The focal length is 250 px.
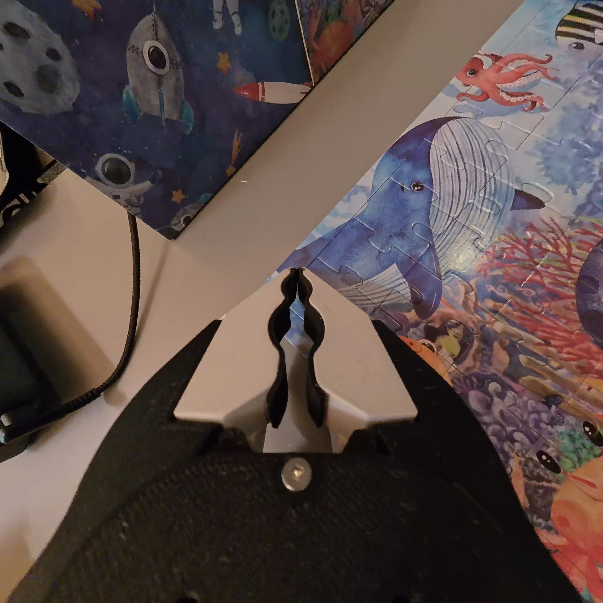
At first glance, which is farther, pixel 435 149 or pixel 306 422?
pixel 435 149

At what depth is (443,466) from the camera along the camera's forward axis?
55 millimetres

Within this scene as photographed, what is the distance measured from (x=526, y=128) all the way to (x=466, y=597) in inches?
8.56

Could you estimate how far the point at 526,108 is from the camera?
155 millimetres

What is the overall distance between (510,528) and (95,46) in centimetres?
19.4

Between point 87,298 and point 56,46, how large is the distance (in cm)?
13.5

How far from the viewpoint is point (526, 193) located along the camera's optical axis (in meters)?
0.144

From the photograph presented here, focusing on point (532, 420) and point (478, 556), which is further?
point (532, 420)

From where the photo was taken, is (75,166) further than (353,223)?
No

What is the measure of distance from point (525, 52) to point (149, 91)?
22.8 centimetres

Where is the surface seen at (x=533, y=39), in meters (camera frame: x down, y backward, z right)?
(-0.170, -0.164, 0.150)

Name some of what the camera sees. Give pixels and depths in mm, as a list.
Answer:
- worktop [293, 156]: 174 mm
- jigsaw puzzle [457, 228]: 146 mm
- box [130, 98]: 116 mm
- counter [261, 195]: 171 mm

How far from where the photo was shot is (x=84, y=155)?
0.380ft

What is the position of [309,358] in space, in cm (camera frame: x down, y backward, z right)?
(3.1, -13.9, 0.4)

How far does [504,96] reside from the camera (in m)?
0.159

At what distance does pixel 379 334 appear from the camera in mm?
91

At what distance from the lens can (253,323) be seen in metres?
0.096

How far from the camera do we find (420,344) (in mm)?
136
